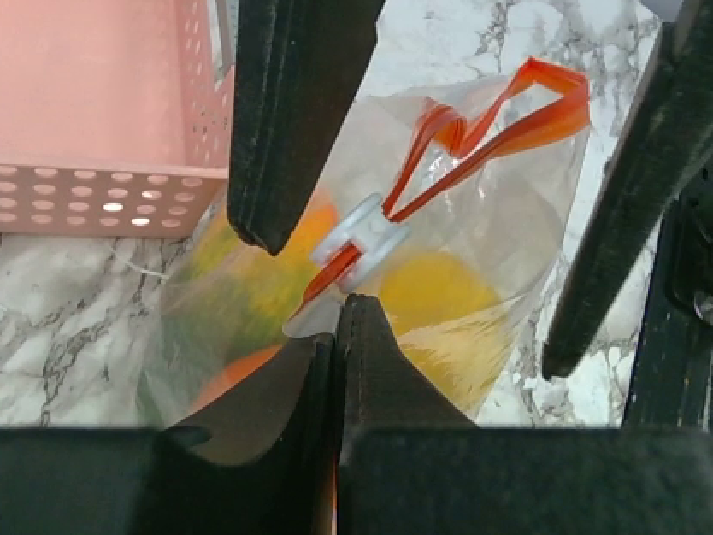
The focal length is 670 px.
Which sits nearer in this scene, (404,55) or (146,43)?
(146,43)

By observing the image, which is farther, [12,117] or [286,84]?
[12,117]

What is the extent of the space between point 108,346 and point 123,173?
9.4cm

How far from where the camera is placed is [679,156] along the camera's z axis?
0.302 feet

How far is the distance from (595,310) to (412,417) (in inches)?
1.78

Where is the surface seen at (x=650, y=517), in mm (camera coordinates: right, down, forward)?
(14, 11, 31)

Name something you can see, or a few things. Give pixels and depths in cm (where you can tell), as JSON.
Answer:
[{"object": "pink basket", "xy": [14, 29], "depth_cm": 37.0}, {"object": "zip-top bag", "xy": [515, 236]}, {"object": "orange zipper", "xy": [491, 125]}]

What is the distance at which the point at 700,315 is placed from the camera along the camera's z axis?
0.512 meters

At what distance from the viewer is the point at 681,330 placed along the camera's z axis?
0.504 m

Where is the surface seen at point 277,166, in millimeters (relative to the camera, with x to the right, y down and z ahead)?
(-13, -16, 107)

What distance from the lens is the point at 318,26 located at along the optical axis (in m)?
0.100

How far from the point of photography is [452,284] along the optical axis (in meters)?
0.209

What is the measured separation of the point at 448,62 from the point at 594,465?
0.520 meters

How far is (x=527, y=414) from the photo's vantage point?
41.6 cm

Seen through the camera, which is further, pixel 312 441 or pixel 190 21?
pixel 190 21

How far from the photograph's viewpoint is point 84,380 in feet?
1.041

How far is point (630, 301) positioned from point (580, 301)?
42.0 cm

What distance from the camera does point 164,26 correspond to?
415 mm
